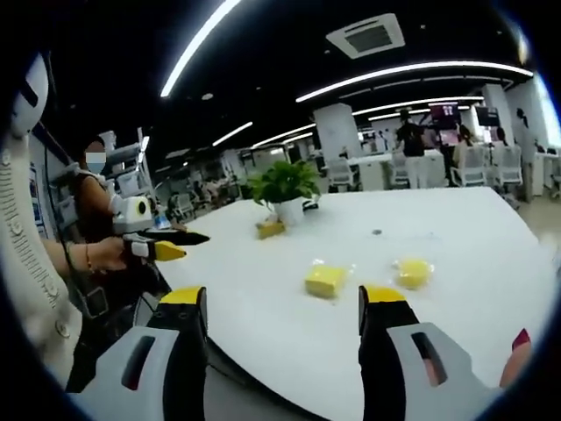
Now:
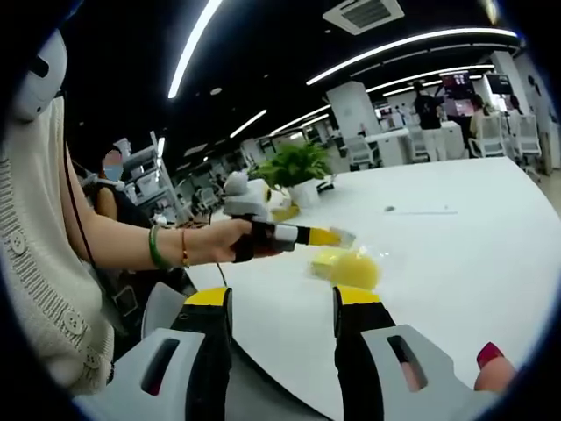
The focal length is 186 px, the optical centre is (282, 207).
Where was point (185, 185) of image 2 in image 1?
[161, 189]
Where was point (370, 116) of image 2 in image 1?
[353, 138]
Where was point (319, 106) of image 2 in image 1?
[304, 124]
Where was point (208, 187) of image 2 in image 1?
[184, 193]
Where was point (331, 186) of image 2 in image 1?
[316, 206]
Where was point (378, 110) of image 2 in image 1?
[361, 133]
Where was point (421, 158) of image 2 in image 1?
[400, 183]
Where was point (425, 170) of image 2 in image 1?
[409, 197]
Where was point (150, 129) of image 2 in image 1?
[138, 125]
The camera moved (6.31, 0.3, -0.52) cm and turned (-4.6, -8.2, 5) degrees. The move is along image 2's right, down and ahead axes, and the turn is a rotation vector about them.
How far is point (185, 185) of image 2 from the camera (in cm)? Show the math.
Same point in image 1: (161, 189)
Lens distortion: too large to triangulate
Depth ≈ 548.6 cm
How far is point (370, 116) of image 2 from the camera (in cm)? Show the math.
Same point in image 1: (353, 138)
Lens distortion: too large to triangulate
Depth ≈ 464.0 cm
